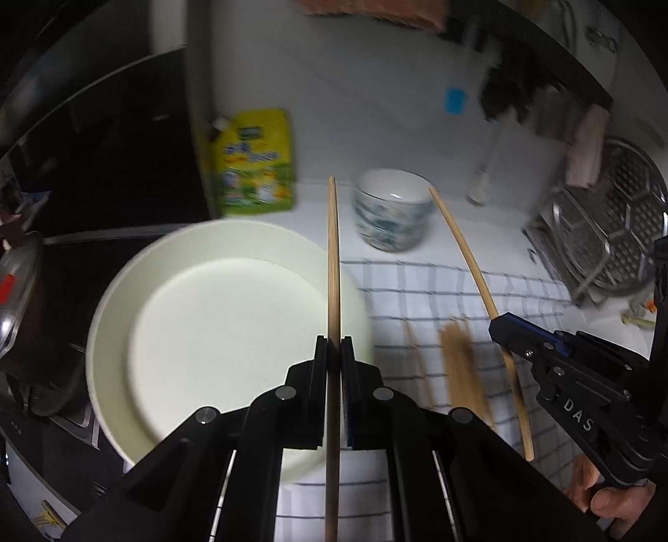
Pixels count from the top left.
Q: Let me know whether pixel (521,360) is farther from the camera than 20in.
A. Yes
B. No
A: B
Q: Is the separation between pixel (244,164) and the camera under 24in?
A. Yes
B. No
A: A
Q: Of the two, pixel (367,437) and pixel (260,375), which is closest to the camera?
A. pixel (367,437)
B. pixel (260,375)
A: A
